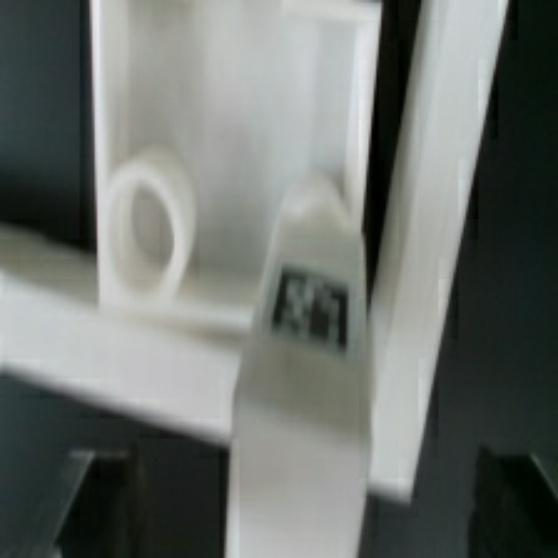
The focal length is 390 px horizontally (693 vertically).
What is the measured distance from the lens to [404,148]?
0.556 feet

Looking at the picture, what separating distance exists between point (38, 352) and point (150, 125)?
68 millimetres

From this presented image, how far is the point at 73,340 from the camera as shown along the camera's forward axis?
15.8 cm

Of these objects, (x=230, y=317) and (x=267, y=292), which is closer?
(x=267, y=292)

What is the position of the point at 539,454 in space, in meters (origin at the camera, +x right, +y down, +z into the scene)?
(0.135, 0.053, 0.207)

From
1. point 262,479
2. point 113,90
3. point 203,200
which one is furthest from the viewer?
point 203,200

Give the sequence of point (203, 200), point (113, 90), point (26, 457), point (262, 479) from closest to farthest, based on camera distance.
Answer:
point (262, 479) < point (113, 90) < point (203, 200) < point (26, 457)

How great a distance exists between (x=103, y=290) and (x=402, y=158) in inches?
5.01

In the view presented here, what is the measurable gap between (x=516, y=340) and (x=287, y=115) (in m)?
0.130

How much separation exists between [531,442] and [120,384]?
20.2 centimetres

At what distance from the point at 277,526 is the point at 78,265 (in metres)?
0.129

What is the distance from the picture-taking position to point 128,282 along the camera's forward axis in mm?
155

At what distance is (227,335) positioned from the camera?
0.538 ft

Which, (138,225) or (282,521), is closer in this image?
(282,521)

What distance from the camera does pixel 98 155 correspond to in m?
0.150

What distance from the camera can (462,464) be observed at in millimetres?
207

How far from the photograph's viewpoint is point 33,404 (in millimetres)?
196

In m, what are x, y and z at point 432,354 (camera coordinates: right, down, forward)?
(0.062, 0.019, 0.165)

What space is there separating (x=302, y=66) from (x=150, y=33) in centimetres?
6.4

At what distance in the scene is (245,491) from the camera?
3.52 inches

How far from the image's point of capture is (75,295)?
6.34 inches

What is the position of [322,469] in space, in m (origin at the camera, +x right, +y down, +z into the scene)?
(0.009, 0.024, 0.087)

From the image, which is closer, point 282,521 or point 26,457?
point 282,521
